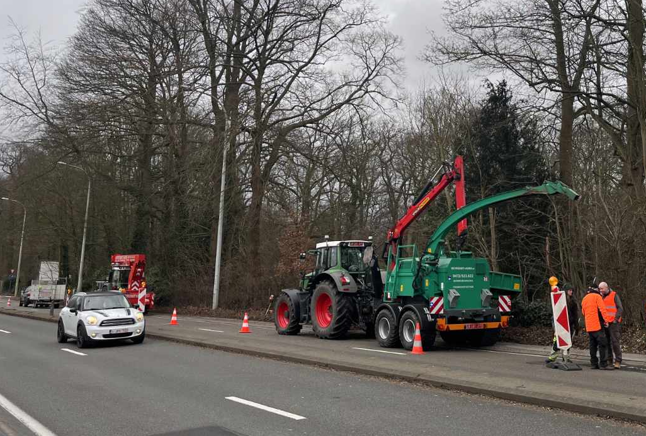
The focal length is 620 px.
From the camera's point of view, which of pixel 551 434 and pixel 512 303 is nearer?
pixel 551 434

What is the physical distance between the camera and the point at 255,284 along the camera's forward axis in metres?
32.0

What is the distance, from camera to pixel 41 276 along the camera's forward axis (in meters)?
46.6

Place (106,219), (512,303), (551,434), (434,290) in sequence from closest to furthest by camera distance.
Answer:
1. (551,434)
2. (434,290)
3. (512,303)
4. (106,219)

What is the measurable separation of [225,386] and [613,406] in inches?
229

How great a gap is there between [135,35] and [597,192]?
23995 millimetres

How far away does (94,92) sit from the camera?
102 ft

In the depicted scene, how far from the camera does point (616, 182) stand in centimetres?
2037

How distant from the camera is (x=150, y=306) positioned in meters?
36.8

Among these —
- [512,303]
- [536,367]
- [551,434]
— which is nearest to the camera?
[551,434]

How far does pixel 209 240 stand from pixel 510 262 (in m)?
19.9

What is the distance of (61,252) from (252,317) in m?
33.5

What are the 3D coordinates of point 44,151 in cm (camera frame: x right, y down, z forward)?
(-1647, -391, 3721)

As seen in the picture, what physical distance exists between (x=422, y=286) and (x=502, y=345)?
2.99 metres

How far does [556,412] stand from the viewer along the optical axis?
7.84 m

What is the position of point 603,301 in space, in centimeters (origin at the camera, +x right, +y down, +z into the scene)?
(539, 161, 1188)

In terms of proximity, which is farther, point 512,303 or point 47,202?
point 47,202

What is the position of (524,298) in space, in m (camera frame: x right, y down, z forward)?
(5.89, 2.36, 18.13)

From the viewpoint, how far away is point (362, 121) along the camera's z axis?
3235 cm

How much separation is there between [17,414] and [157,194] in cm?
2995

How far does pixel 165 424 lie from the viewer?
7.70 metres

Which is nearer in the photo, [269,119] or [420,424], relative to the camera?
[420,424]

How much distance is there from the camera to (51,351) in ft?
53.5
